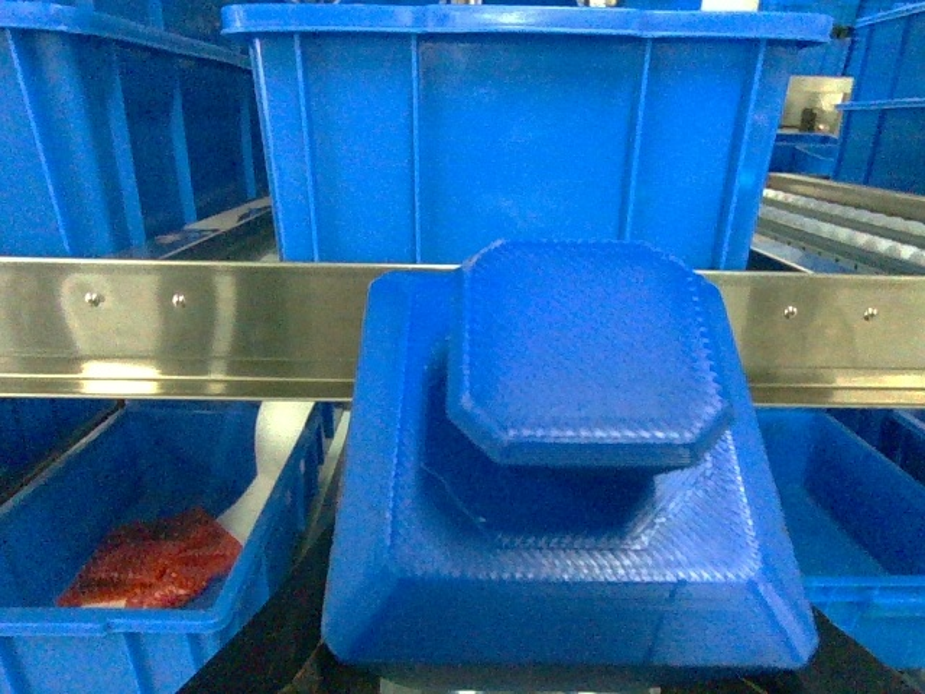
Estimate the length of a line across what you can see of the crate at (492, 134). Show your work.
Real size ≈ 31.0 cm
Edges: (263, 131), (772, 138)
Apparent size = √((772 − 263)² + (138 − 131)²) = 509 px
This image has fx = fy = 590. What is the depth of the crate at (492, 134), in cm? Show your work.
Depth = focal length × real size / apparent size = 590 × 31.0 / 509 = 35.9 cm
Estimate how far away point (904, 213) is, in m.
0.906
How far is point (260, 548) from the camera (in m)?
0.702
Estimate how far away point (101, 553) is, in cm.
87.3
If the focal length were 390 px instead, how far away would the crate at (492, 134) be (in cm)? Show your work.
Depth = focal length × real size / apparent size = 390 × 31.0 / 509 = 23.8 cm
